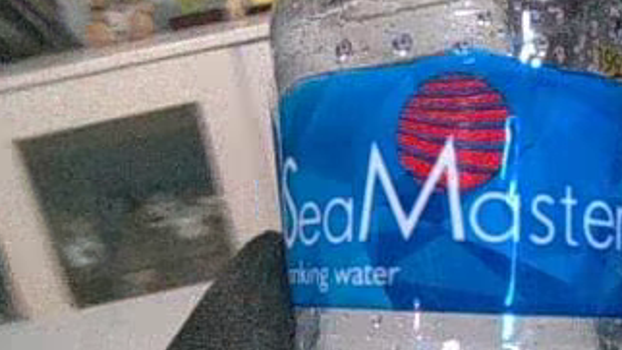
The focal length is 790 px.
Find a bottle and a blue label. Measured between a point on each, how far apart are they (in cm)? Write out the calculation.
Bottle: at (466, 31), depth ≈ 8.1 cm
Blue label: at (470, 182), depth ≈ 7.7 cm
Difference in the image plane ≈ 1.6 cm
Depth difference = 8.1 − 7.7 = 0.4 cm
Distance = √(difference in the image plane² + depth difference²) = √(1.6² + 0.4²) = 1.6 cm
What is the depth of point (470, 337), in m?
0.077
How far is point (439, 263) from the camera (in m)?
0.078
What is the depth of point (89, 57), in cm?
103.9
